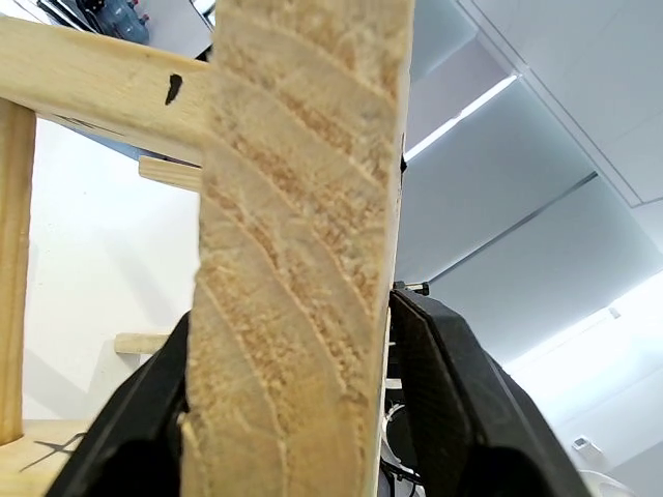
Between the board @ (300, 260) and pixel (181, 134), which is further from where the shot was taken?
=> pixel (181, 134)
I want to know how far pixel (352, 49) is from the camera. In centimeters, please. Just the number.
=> 5.7
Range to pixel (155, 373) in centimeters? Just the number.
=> 6.3
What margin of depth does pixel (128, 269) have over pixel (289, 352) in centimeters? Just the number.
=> 32.5
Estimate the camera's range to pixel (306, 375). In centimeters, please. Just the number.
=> 5.8
